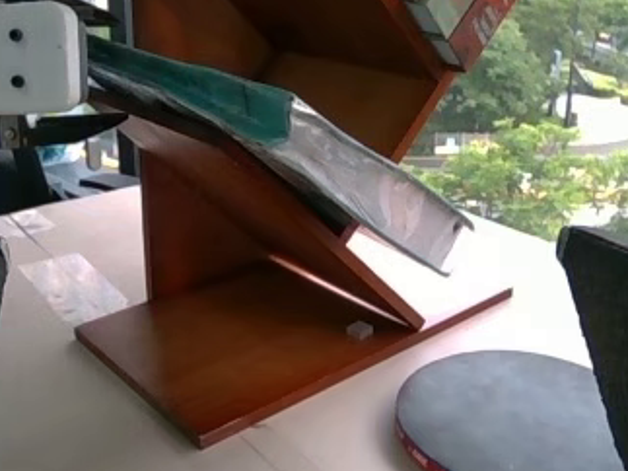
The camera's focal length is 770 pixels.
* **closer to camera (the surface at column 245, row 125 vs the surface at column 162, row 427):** the surface at column 245, row 125
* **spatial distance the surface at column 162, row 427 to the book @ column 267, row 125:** 21 centimetres
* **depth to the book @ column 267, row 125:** 34 centimetres
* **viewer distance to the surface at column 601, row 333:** 10 centimetres
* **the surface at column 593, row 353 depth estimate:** 10 centimetres
